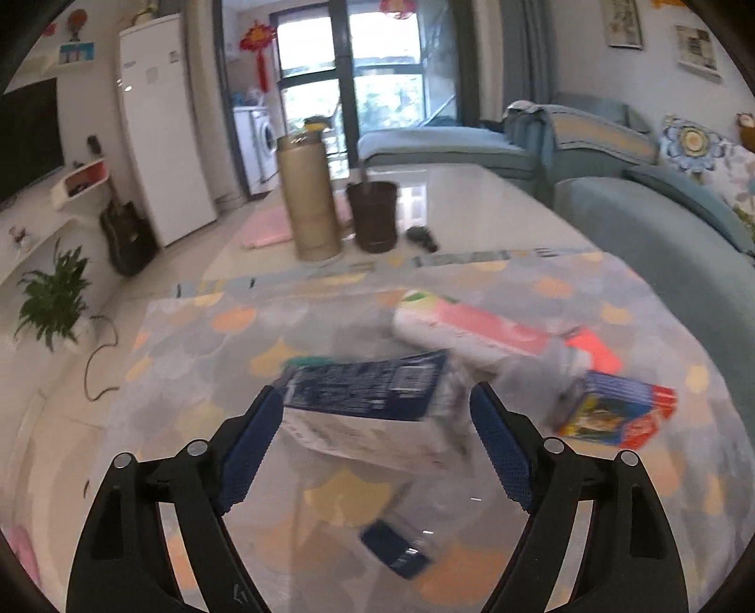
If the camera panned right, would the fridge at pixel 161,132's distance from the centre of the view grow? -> Yes
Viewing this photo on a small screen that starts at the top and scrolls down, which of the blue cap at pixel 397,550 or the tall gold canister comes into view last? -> The blue cap
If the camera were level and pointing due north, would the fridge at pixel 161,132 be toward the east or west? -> West
